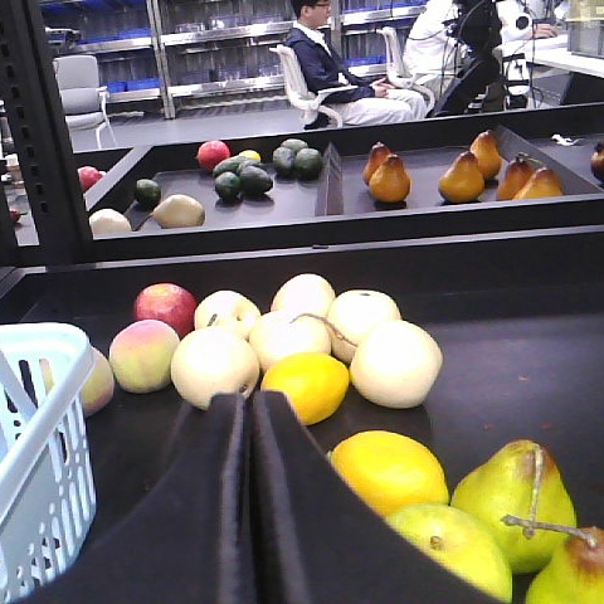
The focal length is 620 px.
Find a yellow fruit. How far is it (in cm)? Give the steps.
Location: (315, 380)
Edges: (281, 359), (337, 406)
Size in the image = √((337 − 281)² + (406 − 359)²) = 73 px
True size ≈ 6.6 cm
Depth = focal length × true size ÷ size in the image = 620 × 6.6 ÷ 73 = 56.1 cm
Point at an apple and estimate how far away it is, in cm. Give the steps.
Location: (214, 361)
Edges: (171, 377), (254, 353)
Size in the image = √((254 − 171)² + (377 − 353)²) = 86 px
True size ≈ 8.3 cm
Depth = focal length × true size ÷ size in the image = 620 × 8.3 ÷ 86 = 59.8 cm
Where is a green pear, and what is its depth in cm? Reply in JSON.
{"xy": [519, 483], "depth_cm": 38.3}
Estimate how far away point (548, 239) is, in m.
0.761
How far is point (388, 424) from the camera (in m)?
0.562
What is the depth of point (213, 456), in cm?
9.0
